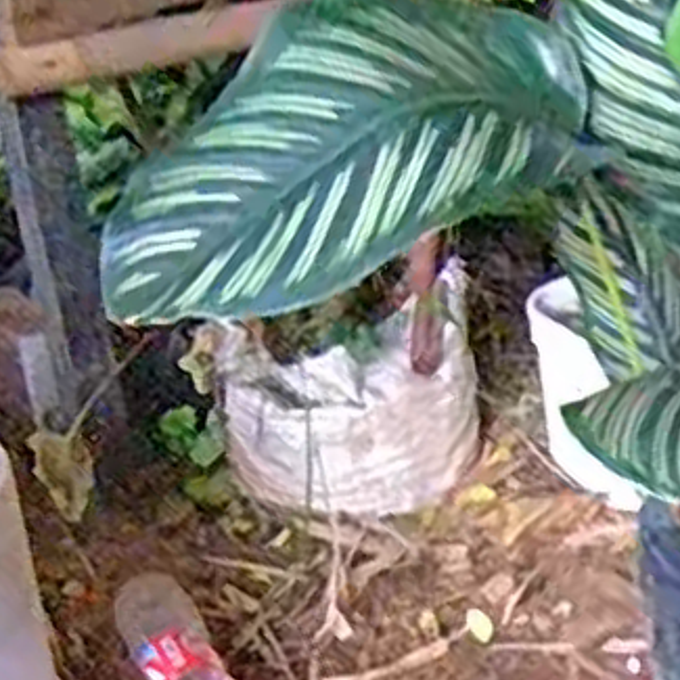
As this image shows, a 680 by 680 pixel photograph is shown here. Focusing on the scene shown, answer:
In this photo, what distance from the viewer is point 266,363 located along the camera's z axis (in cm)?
155.3

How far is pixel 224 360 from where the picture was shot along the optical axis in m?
1.535

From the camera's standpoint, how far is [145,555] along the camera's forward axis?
1599mm

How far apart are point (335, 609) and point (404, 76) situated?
0.895 meters

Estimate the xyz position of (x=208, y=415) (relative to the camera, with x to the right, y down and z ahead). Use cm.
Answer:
(-16.4, 9.3, 158.6)

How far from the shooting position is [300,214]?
0.650 m

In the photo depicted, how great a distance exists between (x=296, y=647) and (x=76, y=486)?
305 mm

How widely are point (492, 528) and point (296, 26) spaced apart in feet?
3.162

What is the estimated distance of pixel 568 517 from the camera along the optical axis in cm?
153.8

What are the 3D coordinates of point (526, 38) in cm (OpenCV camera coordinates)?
(9.7, -16.0, 72.1)

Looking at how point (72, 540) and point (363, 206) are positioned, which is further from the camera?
point (72, 540)

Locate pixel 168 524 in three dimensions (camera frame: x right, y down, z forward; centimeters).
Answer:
(-21.8, 23.4, 161.3)

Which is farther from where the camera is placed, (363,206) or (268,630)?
(268,630)

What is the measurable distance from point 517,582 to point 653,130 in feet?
2.723

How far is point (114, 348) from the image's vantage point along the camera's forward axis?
144.9cm

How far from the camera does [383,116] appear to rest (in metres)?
0.655

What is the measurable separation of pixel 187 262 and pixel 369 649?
81.6cm

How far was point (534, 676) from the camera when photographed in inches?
52.44

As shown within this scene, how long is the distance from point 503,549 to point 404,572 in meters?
0.116

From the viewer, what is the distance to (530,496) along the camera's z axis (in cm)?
161.0
